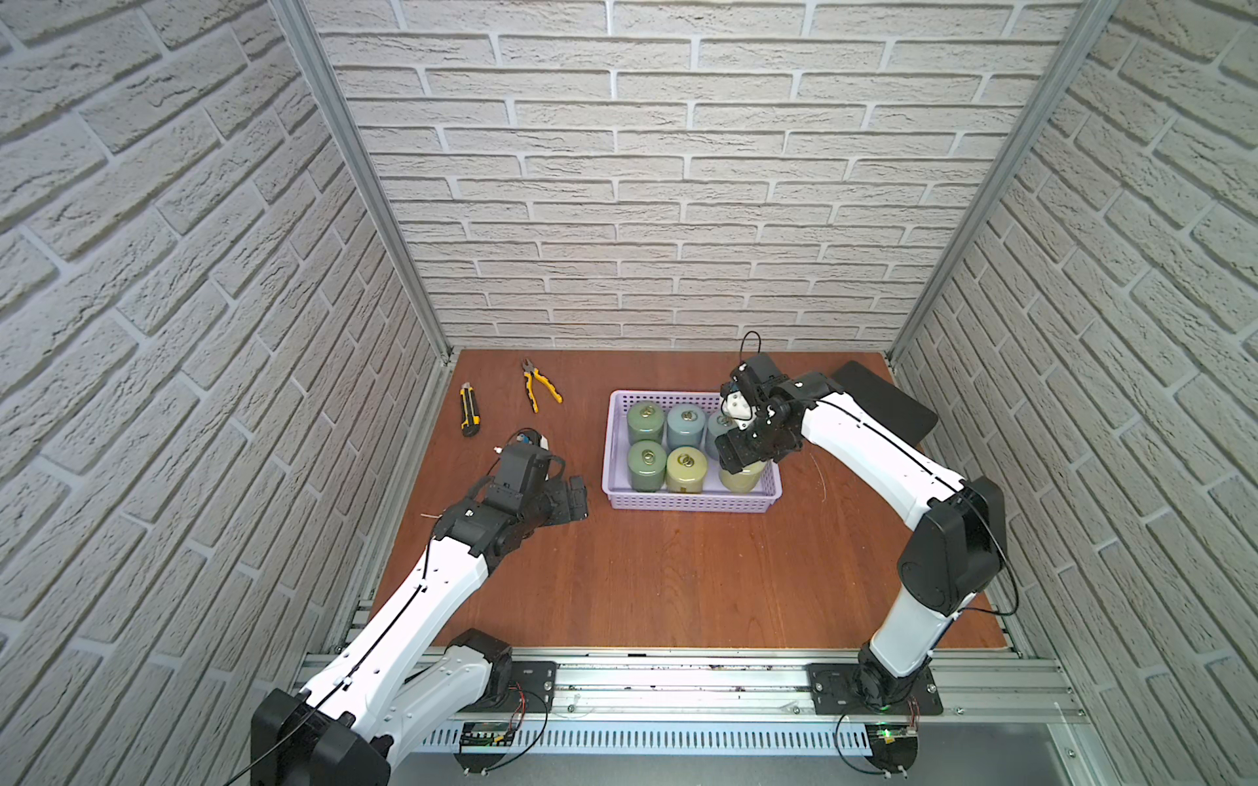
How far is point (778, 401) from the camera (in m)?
0.62
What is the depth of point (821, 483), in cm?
99.7
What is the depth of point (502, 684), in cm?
66.4
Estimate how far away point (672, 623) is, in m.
0.82
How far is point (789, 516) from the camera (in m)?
0.95
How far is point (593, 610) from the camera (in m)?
0.84
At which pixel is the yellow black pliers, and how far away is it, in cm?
(531, 372), 116.4 cm
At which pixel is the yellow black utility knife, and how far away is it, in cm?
(470, 422), 106.8 cm
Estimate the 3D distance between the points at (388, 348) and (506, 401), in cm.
27.2
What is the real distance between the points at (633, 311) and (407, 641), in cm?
87.5
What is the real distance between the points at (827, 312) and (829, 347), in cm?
12.4
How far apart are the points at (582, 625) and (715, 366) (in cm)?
67.7
